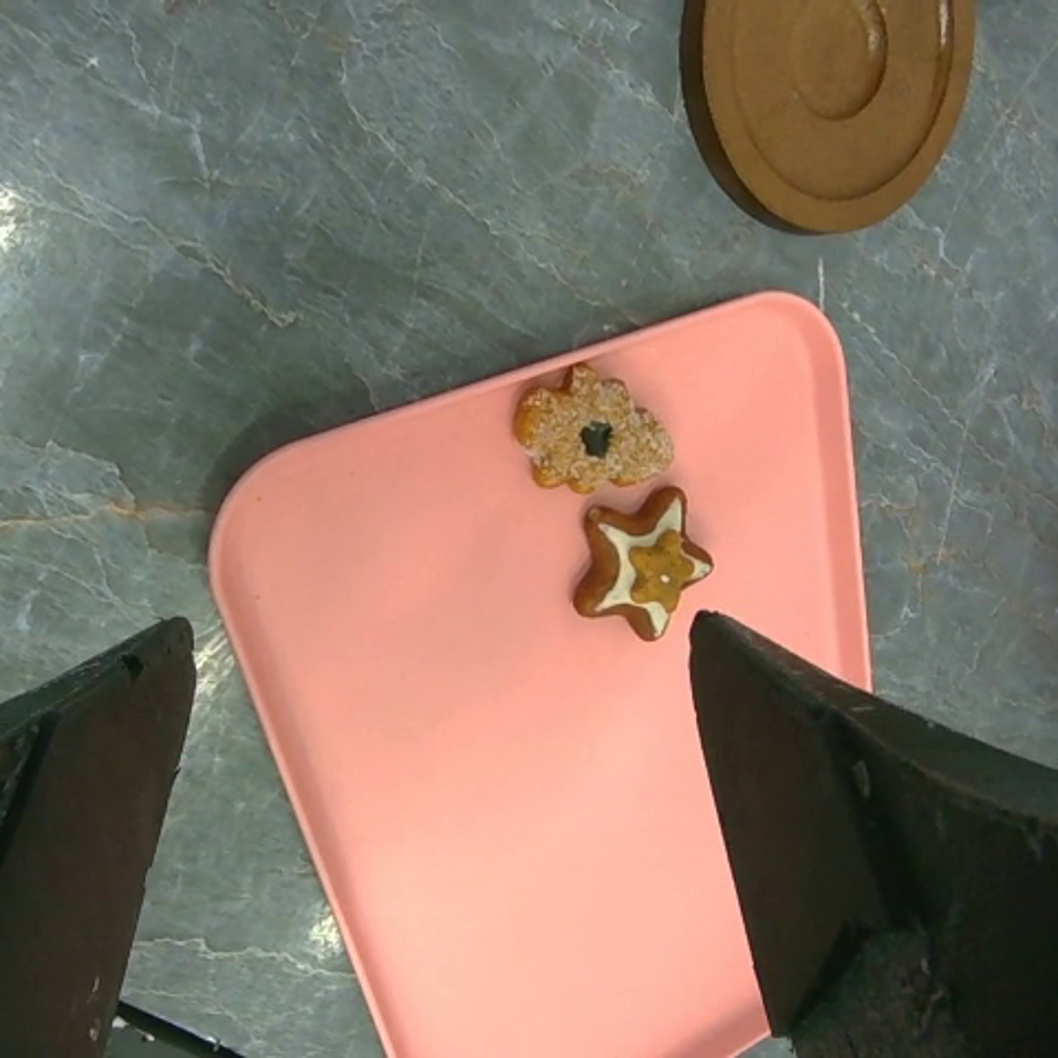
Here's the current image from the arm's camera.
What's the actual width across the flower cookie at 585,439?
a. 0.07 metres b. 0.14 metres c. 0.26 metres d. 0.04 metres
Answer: d.
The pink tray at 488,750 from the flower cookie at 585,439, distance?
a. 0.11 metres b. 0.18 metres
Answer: a.
